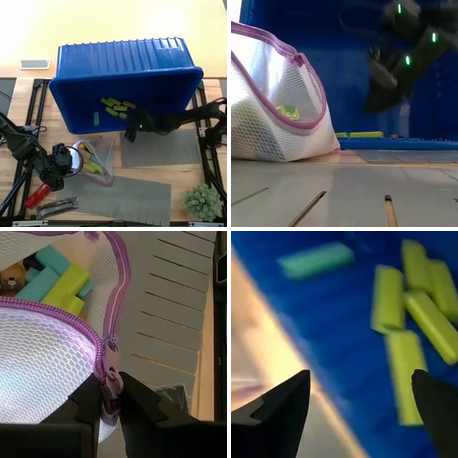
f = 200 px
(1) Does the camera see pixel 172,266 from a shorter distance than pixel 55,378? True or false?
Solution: false
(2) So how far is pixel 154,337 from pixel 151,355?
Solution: about 2.7 centimetres
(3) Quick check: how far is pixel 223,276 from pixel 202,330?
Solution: about 8.9 centimetres
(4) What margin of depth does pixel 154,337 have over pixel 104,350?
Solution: about 20.3 centimetres
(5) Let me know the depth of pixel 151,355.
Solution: about 30.0 centimetres
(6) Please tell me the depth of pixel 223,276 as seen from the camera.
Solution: about 33.8 centimetres
